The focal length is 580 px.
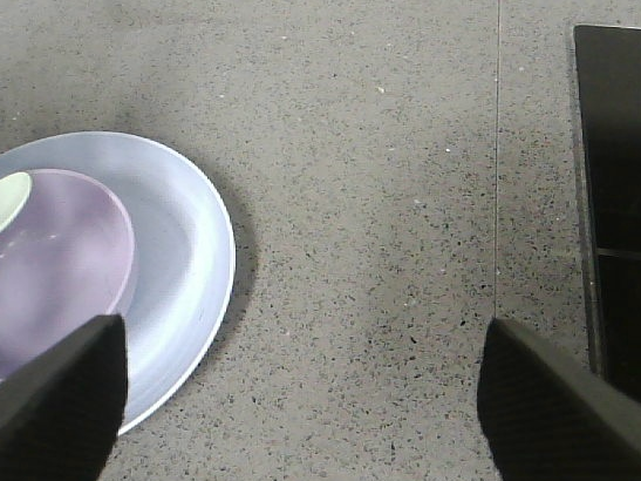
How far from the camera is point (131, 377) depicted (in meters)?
0.347

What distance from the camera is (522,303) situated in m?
0.373

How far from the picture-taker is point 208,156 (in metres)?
0.444

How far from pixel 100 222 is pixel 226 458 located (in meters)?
0.171

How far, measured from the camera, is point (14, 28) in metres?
0.534

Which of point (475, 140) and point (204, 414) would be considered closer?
point (204, 414)

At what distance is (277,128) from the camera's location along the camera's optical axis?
454mm

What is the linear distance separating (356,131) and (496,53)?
144 millimetres

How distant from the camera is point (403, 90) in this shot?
46.9 cm

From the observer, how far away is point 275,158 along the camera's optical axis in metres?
0.439

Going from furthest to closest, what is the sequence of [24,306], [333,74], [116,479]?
[333,74]
[24,306]
[116,479]

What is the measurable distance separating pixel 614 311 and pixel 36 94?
470mm

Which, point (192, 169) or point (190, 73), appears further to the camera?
point (190, 73)

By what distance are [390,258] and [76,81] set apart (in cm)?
31.3

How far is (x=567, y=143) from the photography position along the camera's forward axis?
0.434 m

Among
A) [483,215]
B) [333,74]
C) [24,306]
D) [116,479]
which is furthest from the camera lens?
[333,74]

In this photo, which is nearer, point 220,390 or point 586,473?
point 586,473

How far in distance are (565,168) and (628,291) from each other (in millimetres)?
101

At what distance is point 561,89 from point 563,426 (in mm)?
428

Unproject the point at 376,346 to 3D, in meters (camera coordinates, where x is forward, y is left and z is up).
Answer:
(0.362, -0.035, -0.066)

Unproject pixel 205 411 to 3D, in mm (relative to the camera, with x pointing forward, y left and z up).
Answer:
(347, 68, -101)

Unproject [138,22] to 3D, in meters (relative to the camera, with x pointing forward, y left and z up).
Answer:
(0.528, 0.168, 0.202)

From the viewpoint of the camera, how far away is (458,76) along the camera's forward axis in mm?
474
